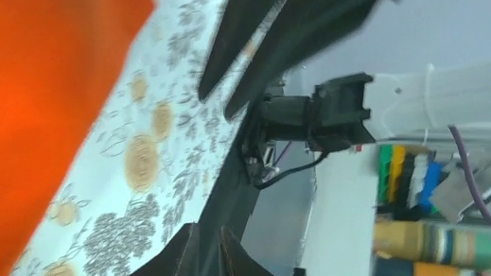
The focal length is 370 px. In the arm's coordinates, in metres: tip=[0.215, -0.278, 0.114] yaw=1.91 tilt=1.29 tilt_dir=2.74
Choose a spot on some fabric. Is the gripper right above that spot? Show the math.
Fabric: pixel (22, 37)
Going straight down, the gripper lands at: (66, 217)
Offset right in the image ≈ -0.028 m
Offset up in the image ≈ 0.077 m
Image right, in the arm's axes = (cos(yaw), sin(yaw)) = (cos(1.91), sin(1.91)) = (-0.333, 0.943)
Image up, in the arm's axes = (-sin(yaw), cos(yaw)) = (-0.943, -0.333)
Move = offset right × image right + offset up × image up = -0.028 × (-0.333, 0.943) + 0.077 × (-0.943, -0.333) = (-0.063, -0.052) m
New position = tip + move = (0.215, -0.278) + (-0.063, -0.052) = (0.152, -0.330) m
Distance to move = √((-0.063)² + (-0.052)²) = 0.082 m
Lined up (within 0.02 m)? 0.082 ≥ 0.02, so no
